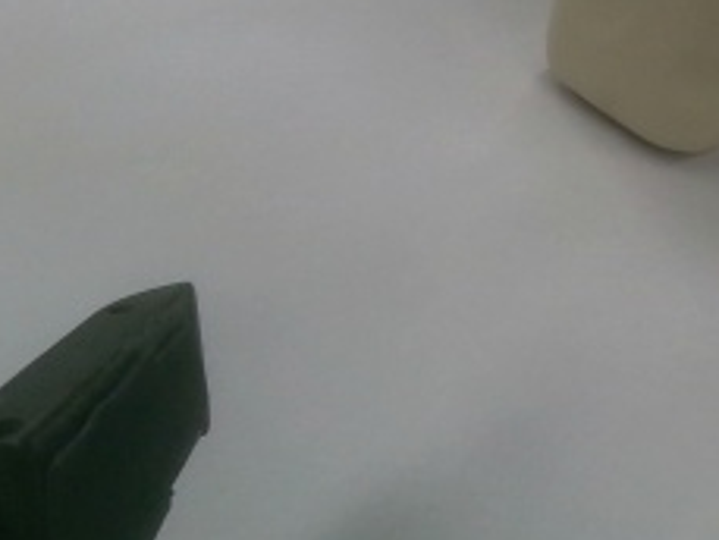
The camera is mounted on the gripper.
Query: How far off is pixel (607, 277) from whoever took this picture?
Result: 19.4 cm.
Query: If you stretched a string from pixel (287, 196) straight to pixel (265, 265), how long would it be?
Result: 2.9 cm.
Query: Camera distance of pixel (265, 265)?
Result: 19.4 cm.
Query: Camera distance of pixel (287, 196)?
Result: 21.4 cm.
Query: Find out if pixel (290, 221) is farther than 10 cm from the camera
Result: Yes.
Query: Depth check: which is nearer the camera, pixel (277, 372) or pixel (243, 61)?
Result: Pixel (277, 372).
